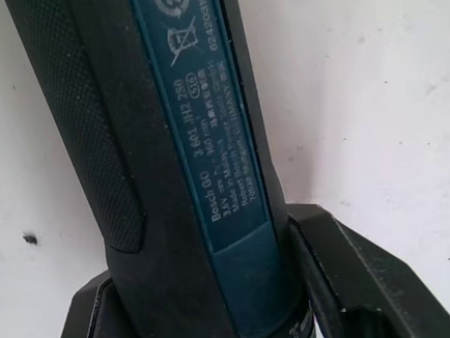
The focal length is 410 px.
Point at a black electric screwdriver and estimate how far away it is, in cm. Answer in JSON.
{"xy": [141, 65], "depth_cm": 5.8}
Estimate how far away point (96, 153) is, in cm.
6.5
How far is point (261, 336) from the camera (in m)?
0.08
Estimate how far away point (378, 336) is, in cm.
6.0
